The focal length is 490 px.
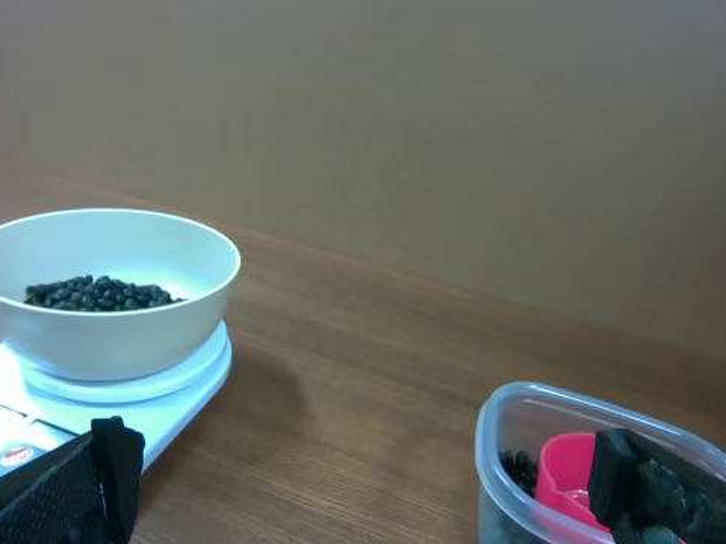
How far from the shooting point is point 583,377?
49.1 centimetres

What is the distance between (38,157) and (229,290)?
23.97 inches

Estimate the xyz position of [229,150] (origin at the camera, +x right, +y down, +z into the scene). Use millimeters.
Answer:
(-178, -163, 655)

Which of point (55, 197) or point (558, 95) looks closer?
point (558, 95)

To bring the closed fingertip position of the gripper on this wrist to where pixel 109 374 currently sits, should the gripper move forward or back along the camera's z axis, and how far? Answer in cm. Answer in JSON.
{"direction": "forward", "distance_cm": 20.2}

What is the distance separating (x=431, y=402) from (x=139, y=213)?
290 millimetres

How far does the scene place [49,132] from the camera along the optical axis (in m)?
0.73

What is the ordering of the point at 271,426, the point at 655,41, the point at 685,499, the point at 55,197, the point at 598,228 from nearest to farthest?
the point at 685,499
the point at 271,426
the point at 655,41
the point at 598,228
the point at 55,197

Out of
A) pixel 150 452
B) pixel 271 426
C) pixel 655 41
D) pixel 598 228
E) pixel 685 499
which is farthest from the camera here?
pixel 598 228

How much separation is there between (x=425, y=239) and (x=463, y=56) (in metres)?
0.22

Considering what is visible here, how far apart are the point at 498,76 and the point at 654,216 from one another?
23.3cm

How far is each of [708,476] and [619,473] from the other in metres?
0.02

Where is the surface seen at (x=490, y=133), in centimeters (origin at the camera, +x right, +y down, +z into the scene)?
(14.6, -15.7, 55.6)

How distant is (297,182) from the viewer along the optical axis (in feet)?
2.12

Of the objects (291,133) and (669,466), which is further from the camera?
(291,133)

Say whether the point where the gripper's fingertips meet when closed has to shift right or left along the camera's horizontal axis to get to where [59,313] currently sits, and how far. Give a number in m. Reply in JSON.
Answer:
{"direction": "left", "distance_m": 0.163}

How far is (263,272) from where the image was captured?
57.3cm

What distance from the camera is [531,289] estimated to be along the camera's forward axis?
612mm

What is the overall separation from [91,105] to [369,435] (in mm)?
618

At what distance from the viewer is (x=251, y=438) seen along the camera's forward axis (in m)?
0.34

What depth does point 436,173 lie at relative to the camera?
59.0 centimetres

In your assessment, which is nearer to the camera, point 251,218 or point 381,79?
point 381,79

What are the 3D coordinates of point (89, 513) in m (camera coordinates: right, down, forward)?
(-0.046, 0.041, 0.083)

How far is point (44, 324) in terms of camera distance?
0.873ft

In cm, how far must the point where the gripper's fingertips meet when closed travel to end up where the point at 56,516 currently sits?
5.2

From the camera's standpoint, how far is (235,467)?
0.32m

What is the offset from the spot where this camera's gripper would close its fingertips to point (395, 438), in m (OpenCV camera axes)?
(0.024, 0.091, 0.274)
